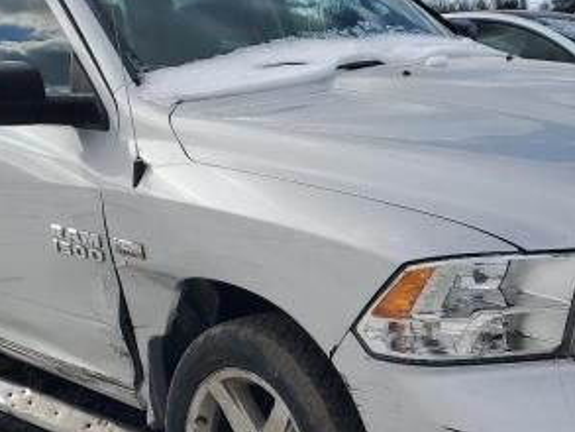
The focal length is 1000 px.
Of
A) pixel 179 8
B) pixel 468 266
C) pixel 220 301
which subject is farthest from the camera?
pixel 179 8

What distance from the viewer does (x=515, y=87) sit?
2861 millimetres

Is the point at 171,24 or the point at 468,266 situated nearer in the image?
the point at 468,266

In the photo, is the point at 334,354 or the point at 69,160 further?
the point at 69,160

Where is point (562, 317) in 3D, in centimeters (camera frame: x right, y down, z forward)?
(58, 21, 209)

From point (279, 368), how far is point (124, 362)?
83 cm

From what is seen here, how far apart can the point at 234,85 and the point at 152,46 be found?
1.03 ft

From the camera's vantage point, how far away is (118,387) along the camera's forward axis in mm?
3157

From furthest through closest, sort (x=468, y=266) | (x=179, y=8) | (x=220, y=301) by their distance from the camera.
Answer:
(x=179, y=8)
(x=220, y=301)
(x=468, y=266)

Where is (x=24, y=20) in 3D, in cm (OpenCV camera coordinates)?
(-89, -66, 341)

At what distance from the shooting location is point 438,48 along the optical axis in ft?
11.9

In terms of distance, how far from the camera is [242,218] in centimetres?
245

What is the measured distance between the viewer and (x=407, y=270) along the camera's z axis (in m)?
2.13

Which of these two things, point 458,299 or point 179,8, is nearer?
point 458,299

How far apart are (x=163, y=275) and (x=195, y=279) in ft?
0.33

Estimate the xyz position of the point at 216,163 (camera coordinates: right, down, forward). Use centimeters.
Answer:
(-18, -13, 261)

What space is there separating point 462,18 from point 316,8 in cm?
389

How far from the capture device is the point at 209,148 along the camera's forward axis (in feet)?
8.71

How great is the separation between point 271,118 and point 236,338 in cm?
60

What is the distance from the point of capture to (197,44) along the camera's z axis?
3219 mm

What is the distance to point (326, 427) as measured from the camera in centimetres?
230

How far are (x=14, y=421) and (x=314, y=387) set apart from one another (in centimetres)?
224

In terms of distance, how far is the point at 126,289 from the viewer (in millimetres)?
2895
